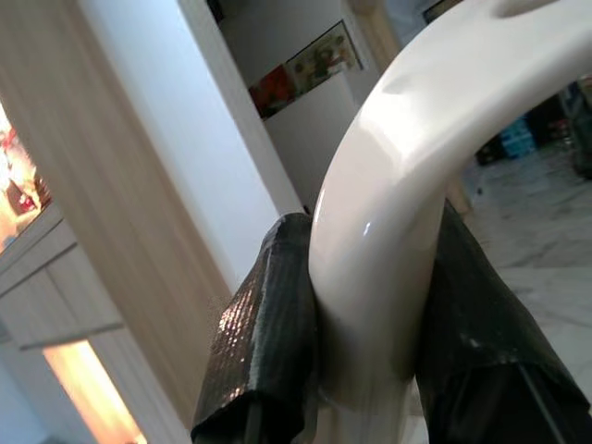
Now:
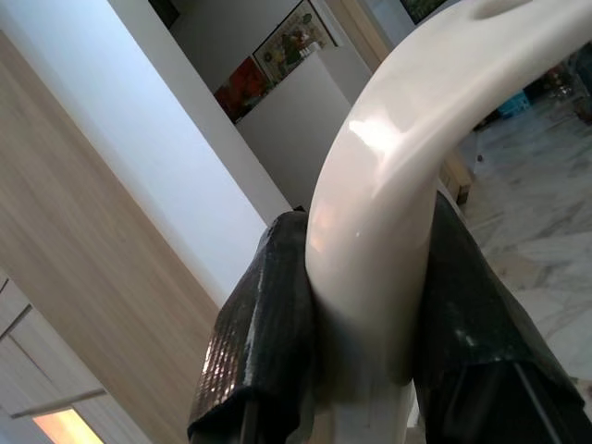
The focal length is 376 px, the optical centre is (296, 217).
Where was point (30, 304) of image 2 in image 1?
[76, 242]
